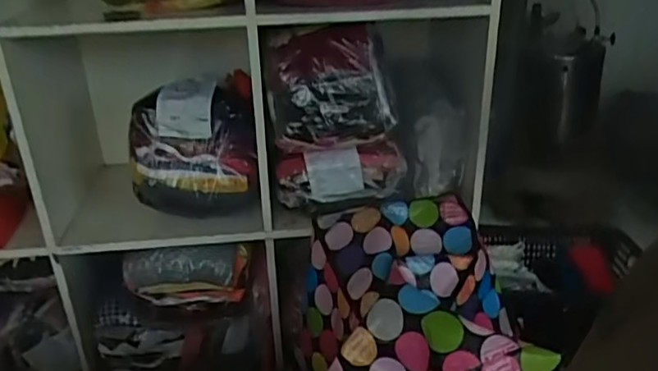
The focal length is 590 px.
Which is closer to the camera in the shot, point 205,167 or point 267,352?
point 205,167

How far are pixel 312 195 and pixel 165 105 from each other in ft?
1.116

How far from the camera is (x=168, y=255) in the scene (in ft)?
3.919

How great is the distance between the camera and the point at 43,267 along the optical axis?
1.258m

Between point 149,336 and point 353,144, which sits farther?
point 149,336

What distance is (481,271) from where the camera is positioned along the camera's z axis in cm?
101.2

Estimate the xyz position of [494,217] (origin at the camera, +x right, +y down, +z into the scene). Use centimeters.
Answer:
(76.9, 15.1, 273.9)

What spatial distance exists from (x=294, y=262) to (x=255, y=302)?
5.11 inches

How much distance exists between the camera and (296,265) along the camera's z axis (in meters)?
1.286

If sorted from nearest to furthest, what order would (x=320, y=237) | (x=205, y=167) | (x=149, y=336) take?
(x=320, y=237), (x=205, y=167), (x=149, y=336)

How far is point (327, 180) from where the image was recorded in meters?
1.202

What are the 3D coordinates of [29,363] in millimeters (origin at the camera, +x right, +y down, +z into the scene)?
(-656, 389, 1289)

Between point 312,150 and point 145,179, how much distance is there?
13.11 inches

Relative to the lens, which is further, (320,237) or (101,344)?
(101,344)

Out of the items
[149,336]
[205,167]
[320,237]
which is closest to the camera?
[320,237]

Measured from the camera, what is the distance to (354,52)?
1.196 metres

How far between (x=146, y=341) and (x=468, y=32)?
3.110ft

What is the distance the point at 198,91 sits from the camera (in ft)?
4.068

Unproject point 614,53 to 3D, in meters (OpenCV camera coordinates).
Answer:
(1.245, -0.575, 2.573)

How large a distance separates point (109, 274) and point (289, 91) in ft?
1.737

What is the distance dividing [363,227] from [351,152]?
8.59 inches

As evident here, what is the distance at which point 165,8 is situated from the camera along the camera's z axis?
3.546ft

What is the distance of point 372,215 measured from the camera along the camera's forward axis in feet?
3.378
